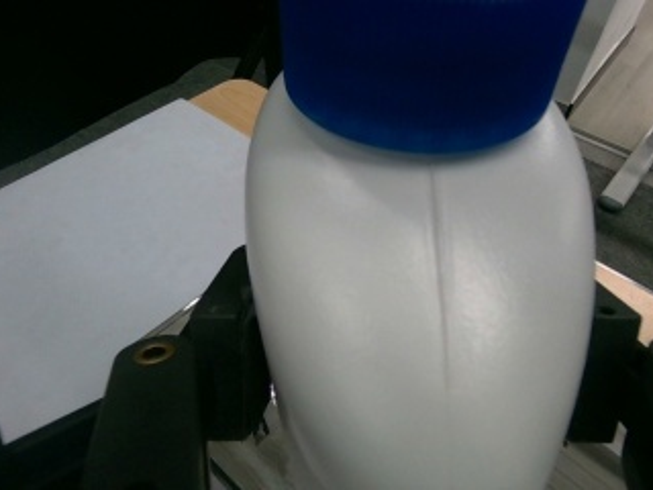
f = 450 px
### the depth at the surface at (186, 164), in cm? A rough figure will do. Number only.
40

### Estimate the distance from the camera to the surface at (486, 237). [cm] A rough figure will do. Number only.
6

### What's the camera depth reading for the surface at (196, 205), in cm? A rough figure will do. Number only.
37

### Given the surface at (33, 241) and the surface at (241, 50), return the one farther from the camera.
surface at (241, 50)

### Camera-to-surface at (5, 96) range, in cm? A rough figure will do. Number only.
130

